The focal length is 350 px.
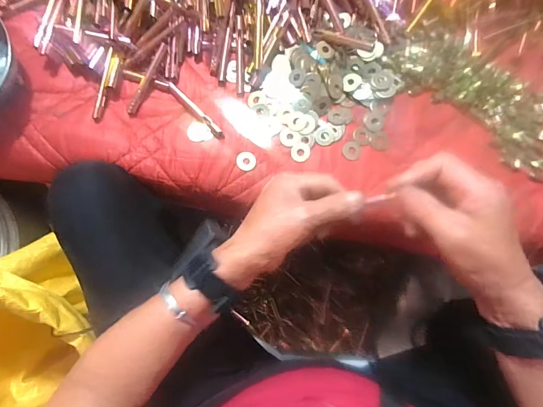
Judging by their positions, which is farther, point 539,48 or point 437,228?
point 539,48

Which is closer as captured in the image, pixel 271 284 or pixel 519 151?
pixel 519 151

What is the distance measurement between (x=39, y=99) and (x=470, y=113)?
51.2 cm

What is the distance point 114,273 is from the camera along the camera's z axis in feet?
1.200

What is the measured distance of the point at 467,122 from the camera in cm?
44.5

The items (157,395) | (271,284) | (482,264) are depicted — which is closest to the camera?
(482,264)

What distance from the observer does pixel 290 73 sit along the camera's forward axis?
431 mm

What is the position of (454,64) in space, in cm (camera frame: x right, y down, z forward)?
(20.7, -16.0, 45.9)

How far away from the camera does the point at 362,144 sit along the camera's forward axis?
43.2cm

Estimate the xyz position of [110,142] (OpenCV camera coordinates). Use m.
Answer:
(-0.196, -0.073, 0.401)

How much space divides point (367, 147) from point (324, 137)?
0.051 m

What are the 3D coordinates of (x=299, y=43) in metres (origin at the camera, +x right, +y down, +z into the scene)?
(0.029, -0.191, 0.445)

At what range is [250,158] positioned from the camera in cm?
41.3

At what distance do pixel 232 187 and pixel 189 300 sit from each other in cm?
15.6

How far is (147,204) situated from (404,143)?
0.308 metres

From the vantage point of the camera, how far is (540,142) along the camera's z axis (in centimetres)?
44.4

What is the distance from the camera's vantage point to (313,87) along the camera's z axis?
42.6 cm

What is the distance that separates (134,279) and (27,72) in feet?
0.963

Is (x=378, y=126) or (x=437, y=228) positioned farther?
(x=378, y=126)

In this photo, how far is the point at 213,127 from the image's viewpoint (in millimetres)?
407

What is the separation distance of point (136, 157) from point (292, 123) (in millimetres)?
188

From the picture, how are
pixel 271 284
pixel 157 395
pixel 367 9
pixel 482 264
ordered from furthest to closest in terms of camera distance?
pixel 271 284 → pixel 367 9 → pixel 157 395 → pixel 482 264

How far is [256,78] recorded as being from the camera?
43.0cm
